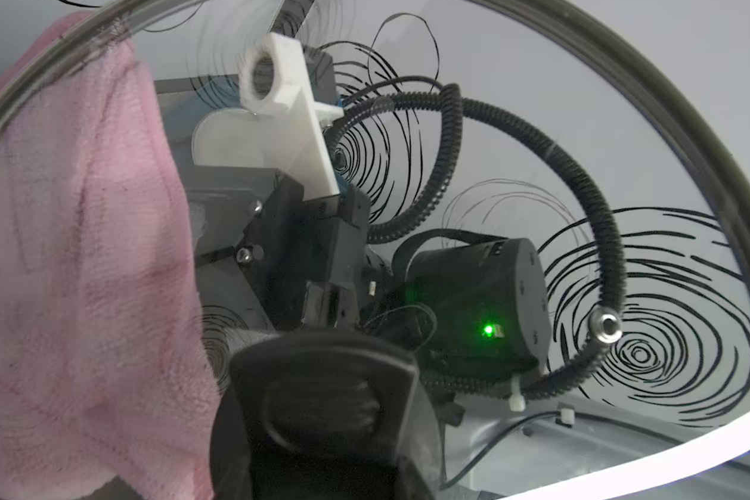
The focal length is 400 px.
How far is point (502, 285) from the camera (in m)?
0.19
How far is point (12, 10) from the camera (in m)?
0.42
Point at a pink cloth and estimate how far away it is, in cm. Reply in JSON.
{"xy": [87, 267], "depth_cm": 14.4}
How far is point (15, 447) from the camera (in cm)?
14.4
